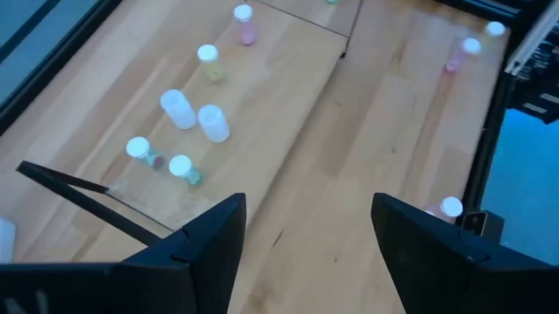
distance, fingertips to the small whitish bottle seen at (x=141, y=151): 30.3 centimeters.
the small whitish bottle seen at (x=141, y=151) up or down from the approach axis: Down.
